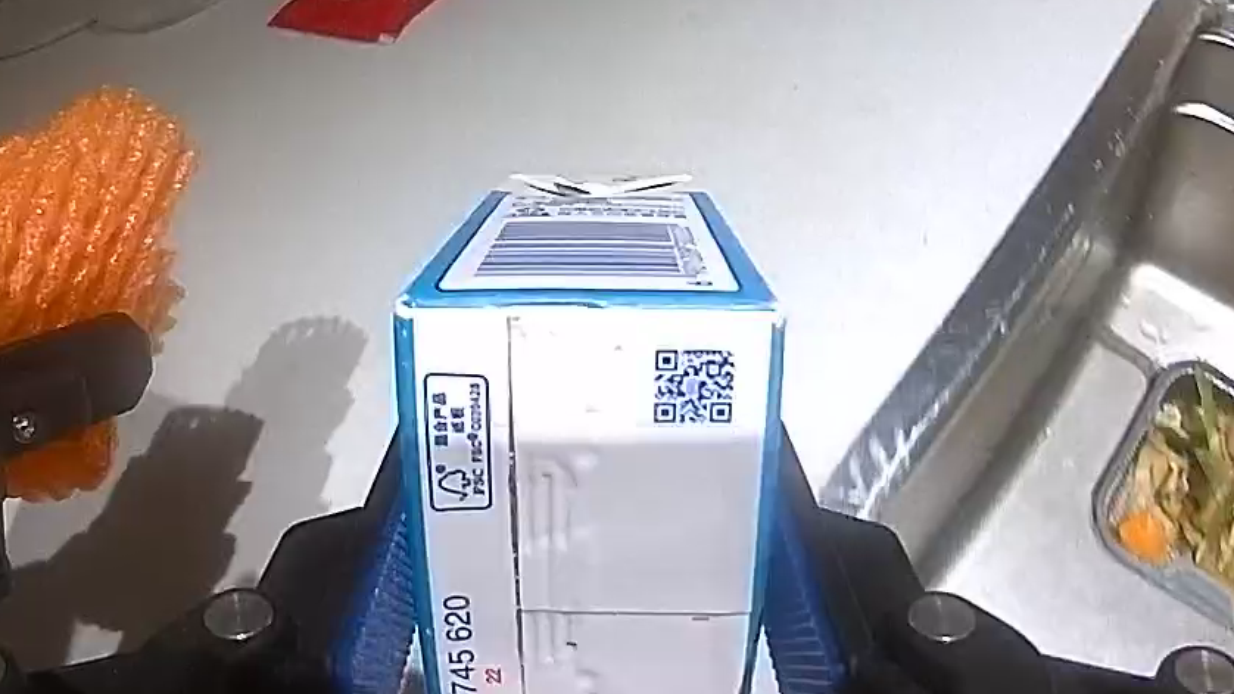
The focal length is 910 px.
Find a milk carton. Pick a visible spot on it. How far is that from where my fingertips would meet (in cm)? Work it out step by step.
Where the fingertips would meet: at (593, 468), depth ≈ 12.9 cm
Milk carton: at (591, 473), depth ≈ 9.2 cm
Forward = object depth − fingertip depth = 9.2 − 12.9 = -3.7 cm
Right of the fingertips ≈ -0.1 cm
Down from the fingertips ≈ -1.0 cm
Total distance = √(forward² + right² + down²) = √((-3.7)² + (-0.1)² + (-1.0)²) = 3.8 cm
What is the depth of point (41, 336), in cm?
13.2
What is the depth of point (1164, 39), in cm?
34.8
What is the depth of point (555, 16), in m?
0.42
